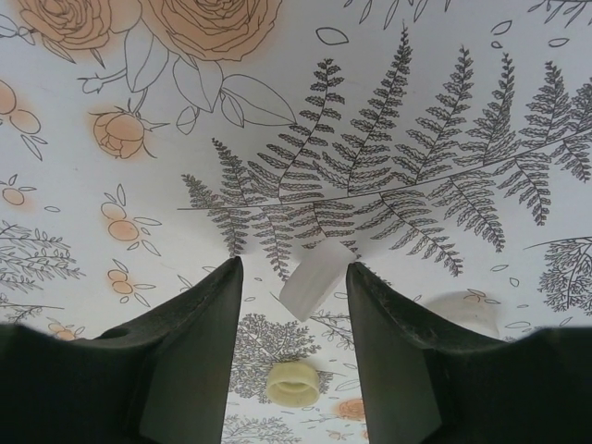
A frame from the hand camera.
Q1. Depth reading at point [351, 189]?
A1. Roughly 13.3 cm from the viewpoint.

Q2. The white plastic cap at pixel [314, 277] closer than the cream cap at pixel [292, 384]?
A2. Yep.

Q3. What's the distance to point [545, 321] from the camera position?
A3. I'd say 17.2 cm.

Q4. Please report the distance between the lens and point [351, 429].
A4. I'd say 25.3 cm.

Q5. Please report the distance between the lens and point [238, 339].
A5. Roughly 19.4 cm from the viewpoint.

